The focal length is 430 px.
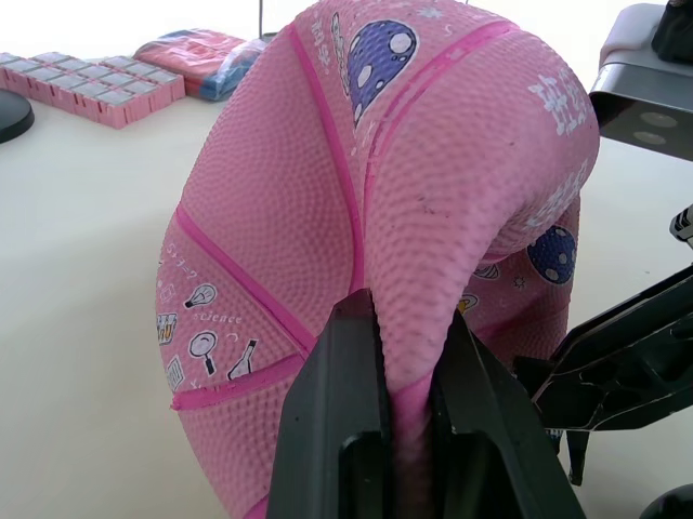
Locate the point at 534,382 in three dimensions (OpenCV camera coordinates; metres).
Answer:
(0.058, 0.038, 0.130)

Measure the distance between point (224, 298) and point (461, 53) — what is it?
88mm

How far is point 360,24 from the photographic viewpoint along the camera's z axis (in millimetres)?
95

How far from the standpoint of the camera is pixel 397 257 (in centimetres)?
6.4

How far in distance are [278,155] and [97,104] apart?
1.101 ft

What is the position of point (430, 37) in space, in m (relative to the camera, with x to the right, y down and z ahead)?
(0.016, -0.043, 0.081)

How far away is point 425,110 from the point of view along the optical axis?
0.071m

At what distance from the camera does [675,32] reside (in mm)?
103

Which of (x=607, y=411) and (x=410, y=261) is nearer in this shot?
(x=410, y=261)

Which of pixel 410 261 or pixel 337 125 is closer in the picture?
pixel 410 261

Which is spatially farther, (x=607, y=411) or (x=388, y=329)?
(x=607, y=411)

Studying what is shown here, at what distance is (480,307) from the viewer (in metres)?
0.130

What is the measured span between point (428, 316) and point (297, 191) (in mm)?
67

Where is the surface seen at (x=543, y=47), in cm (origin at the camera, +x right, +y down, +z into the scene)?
(3.8, -4.1, 8.2)

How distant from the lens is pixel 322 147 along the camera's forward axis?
115 millimetres

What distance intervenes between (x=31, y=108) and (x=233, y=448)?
1.284 ft

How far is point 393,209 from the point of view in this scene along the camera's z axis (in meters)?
0.067

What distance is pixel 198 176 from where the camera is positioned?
137 millimetres

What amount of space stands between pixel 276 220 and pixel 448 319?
0.069 metres

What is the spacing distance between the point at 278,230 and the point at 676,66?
0.364 ft

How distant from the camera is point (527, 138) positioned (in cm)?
7.0
